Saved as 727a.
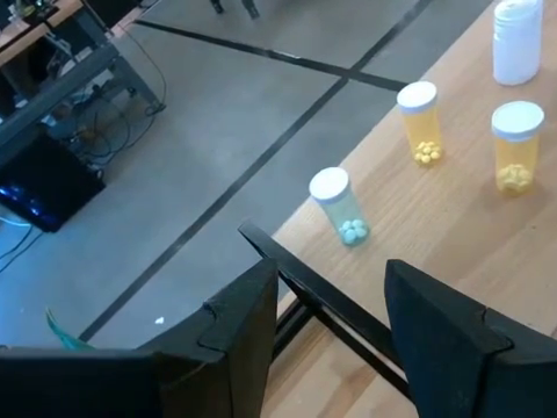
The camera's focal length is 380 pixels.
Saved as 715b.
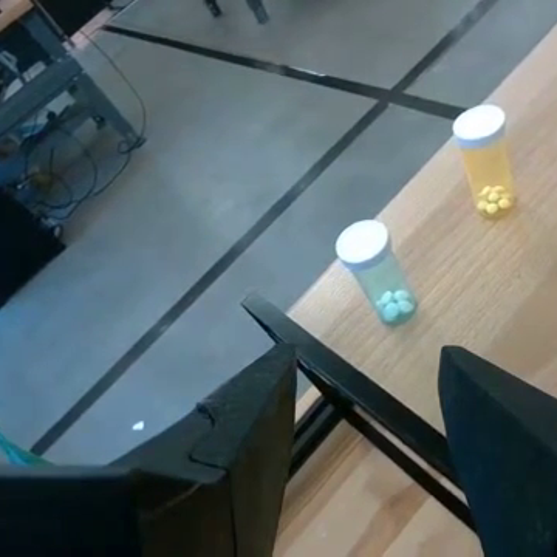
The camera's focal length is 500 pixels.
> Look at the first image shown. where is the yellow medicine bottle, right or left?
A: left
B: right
B
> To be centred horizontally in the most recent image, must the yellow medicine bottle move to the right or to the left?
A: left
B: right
A
